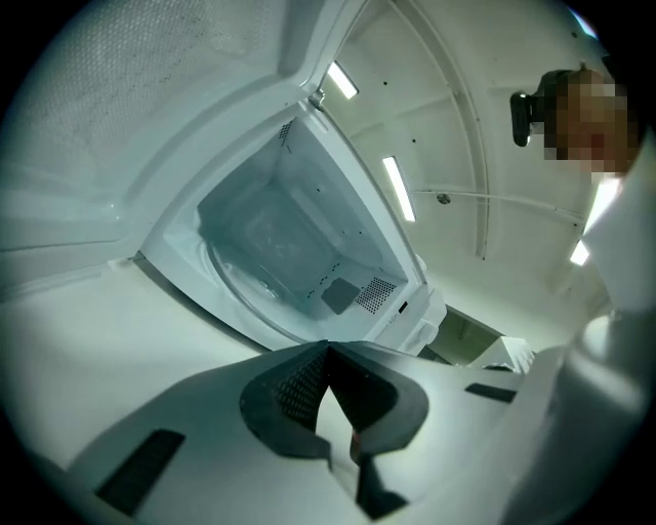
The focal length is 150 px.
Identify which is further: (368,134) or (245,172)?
(368,134)

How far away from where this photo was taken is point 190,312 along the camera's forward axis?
12.5cm

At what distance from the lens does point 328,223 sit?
37.0cm

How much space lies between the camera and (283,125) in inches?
4.77

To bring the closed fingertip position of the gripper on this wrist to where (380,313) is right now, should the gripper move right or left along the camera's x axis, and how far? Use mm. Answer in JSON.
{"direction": "right", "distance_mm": 77}

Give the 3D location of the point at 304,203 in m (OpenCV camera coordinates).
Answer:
(-0.058, -0.140, 0.349)

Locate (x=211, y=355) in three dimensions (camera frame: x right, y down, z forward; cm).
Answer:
(-10.7, 8.5, 10.8)

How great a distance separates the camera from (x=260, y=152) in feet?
0.531

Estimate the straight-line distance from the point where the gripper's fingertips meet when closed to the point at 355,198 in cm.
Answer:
15.0

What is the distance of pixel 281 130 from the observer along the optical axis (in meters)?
0.130

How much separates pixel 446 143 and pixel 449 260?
1996 millimetres

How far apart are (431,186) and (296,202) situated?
9.053 ft

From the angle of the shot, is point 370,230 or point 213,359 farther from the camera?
point 370,230

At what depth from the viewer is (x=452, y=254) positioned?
2492 mm

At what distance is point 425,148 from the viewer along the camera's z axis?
1.736m

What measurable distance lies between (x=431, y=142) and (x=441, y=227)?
1.498 m

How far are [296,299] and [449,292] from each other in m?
2.824

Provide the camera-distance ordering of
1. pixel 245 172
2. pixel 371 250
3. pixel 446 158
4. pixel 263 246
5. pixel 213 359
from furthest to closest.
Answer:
pixel 446 158
pixel 263 246
pixel 371 250
pixel 245 172
pixel 213 359

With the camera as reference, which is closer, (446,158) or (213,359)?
(213,359)

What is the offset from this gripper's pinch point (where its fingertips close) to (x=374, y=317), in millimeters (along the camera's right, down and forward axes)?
(67, 38, 133)

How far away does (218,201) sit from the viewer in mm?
215

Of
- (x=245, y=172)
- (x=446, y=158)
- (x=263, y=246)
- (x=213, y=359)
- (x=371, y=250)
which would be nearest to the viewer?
(x=213, y=359)

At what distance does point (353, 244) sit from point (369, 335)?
8.15 inches

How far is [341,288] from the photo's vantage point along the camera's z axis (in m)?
0.347

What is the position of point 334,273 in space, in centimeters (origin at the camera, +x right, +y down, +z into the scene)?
(1.4, 2.9, 40.6)

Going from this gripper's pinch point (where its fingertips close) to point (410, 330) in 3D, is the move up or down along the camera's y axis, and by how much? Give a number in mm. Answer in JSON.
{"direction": "down", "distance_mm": 60}

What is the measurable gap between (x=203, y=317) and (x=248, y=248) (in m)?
0.245
